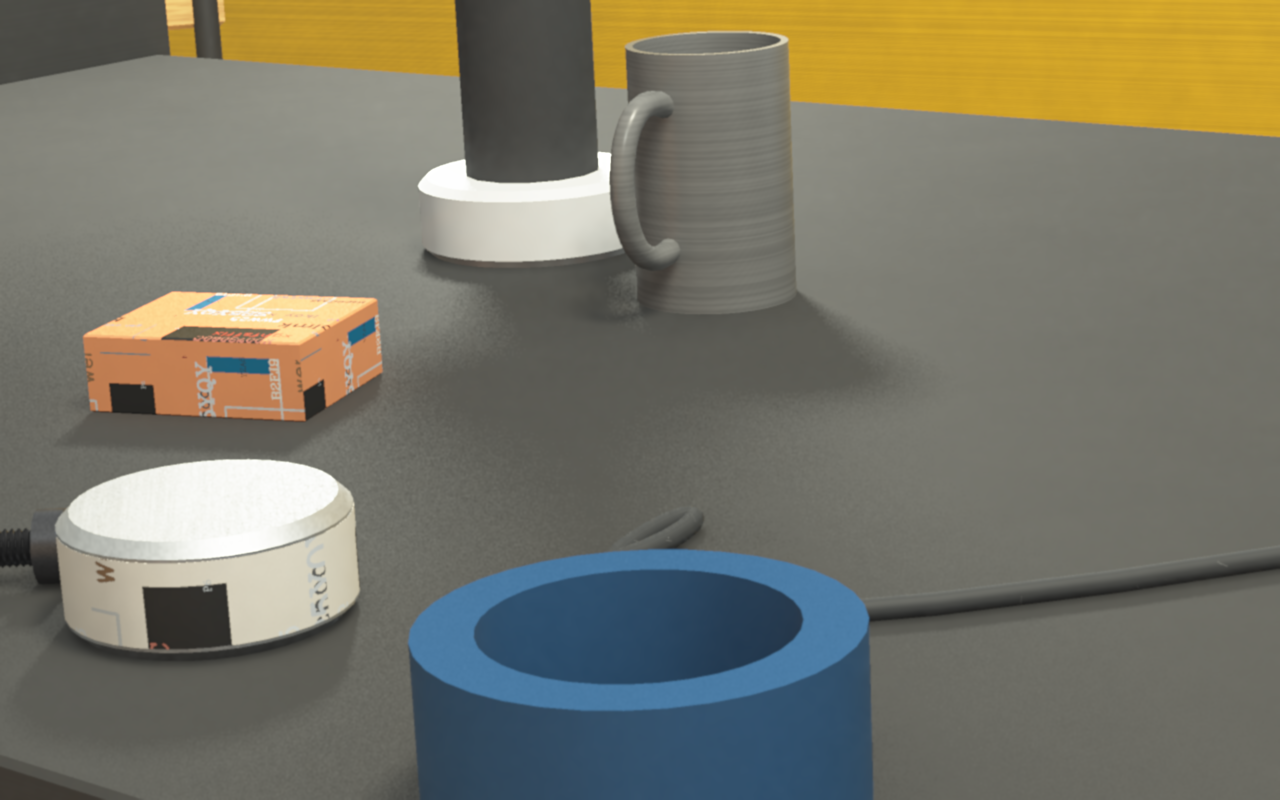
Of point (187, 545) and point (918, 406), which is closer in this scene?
point (187, 545)

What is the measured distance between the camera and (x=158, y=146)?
1.572m

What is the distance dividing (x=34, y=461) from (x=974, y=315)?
0.378 m

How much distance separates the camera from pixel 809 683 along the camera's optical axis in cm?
58.7

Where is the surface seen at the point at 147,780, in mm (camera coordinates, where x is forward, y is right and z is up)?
(670, -122, -94)

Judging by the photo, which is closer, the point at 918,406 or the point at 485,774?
the point at 485,774

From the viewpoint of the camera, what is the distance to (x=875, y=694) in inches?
27.65

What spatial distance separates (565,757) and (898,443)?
36.4 cm

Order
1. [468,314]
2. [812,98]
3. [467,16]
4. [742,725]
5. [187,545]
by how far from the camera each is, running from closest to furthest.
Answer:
[742,725], [187,545], [468,314], [467,16], [812,98]

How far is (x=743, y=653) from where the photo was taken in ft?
2.151

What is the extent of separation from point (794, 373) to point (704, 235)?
0.360 feet

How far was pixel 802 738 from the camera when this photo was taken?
1.930 ft

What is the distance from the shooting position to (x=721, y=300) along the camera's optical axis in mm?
1111

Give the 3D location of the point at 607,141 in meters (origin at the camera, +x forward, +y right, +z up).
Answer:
(1.518, -0.018, 0.145)

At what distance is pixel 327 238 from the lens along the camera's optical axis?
4.252ft

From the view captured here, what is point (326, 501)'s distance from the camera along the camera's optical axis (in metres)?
0.769

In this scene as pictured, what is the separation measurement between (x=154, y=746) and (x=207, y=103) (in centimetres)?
107.7
